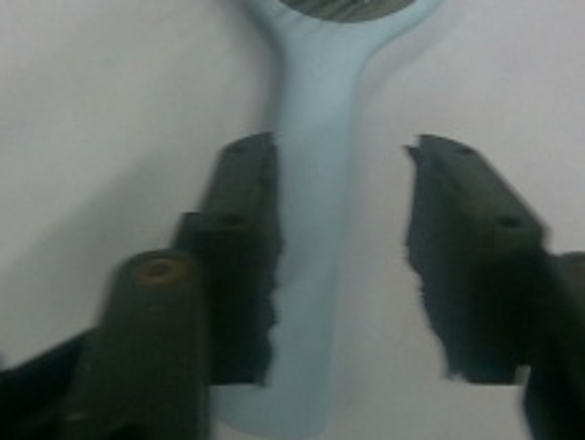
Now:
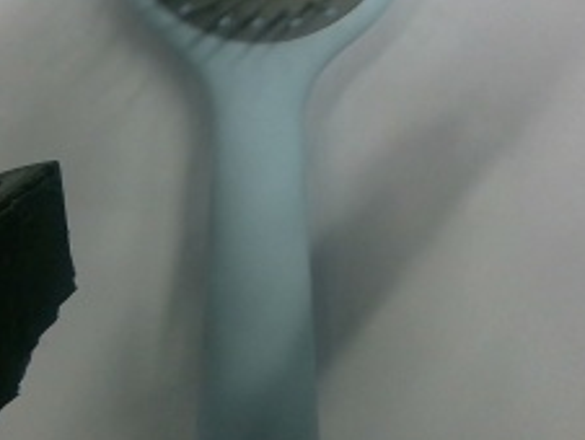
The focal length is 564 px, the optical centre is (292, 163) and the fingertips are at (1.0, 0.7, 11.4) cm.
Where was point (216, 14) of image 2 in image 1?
out of view
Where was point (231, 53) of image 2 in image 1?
[308, 25]
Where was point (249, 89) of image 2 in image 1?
[318, 56]
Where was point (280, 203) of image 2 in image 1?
[331, 138]
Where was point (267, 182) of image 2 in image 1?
[321, 128]
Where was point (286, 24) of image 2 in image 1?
[354, 8]
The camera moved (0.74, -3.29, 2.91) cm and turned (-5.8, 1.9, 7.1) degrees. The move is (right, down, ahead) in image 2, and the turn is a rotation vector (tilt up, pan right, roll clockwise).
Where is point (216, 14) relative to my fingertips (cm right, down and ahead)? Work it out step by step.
Same point in image 1: out of view, so can't triangulate
Depth ~ 12.1 cm
Right of the camera = (x - centre x) * depth / focal length = (216 - 292) * 12.1 / 564 = -1.6 cm
Down from the camera = (y - centre y) * depth / focal length = (14 - 163) * 12.1 / 564 = -3.2 cm
From the fingertips = (right, down, depth) - fingertips = (-1.6, -3.2, 12.1) - (1.0, 0.7, 11.4) = (-2.6, -3.9, 0.7) cm
Would closing now pinch that exact spot? no
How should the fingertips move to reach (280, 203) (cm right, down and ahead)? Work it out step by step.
Same point in image 1: (331, 138)
Lens distortion: small
Without the rotation = (331, 138) rotated by (5.8, -1.9, -7.1) degrees = (306, 77)
Parallax in y = 77 - 203 = -126 px
Pixels from centre = 77 - 163 = -86 px
Depth = (focal length * move down - pixels from centre * move ahead) / parallax = (564 * (-3.29) - (-86) * 2.91) / (-126) = (-1855.56 - (-250.26)) / (-126) = -1605.3 / (-126) = 12.7 cm
Right of the camera = (x - centre x) * depth / focal length = (280 - 292) * 12.7 / 564 = -0.3 cm
Down from the camera = (y - centre y) * depth / focal length = (203 - 163) * 12.7 / 564 = 0.9 cm
From the fingertips = (right, down, depth) - fingertips = (-0.3, 0.9, 12.7) - (1.0, 0.7, 11.4) = (-1.3, 0.2, 1.3) cm
Would closing now pinch that exact spot? maybe
